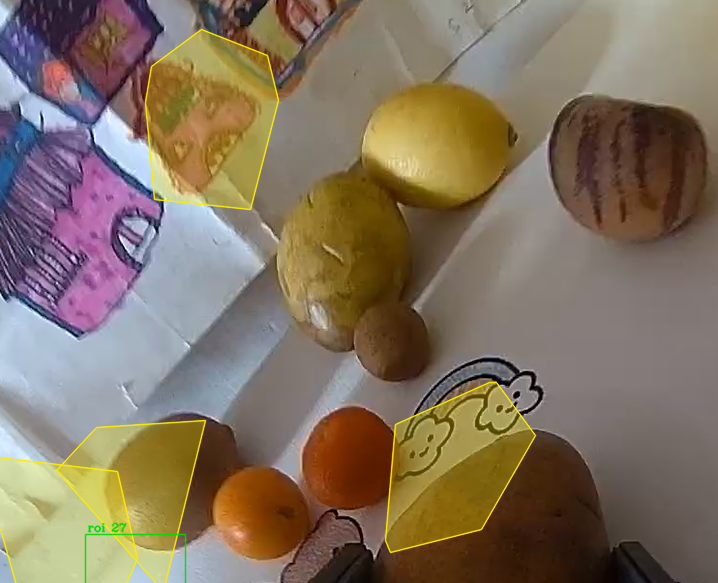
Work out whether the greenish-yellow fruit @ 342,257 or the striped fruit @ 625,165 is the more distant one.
I'd go with the greenish-yellow fruit.
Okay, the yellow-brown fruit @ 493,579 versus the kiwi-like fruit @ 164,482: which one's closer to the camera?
The yellow-brown fruit is nearer.
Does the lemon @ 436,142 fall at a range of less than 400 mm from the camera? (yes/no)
yes
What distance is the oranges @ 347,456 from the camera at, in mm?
222 mm, roughly.
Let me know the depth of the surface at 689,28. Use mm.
It's roughly 273 mm from the lens.
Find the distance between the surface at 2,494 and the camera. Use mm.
Close to 296 mm.
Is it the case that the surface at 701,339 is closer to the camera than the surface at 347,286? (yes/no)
yes
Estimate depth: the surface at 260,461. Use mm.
It's 295 mm away.
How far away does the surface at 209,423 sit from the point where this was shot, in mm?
Looks like 286 mm.
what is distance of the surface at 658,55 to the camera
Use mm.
I'd say 277 mm.
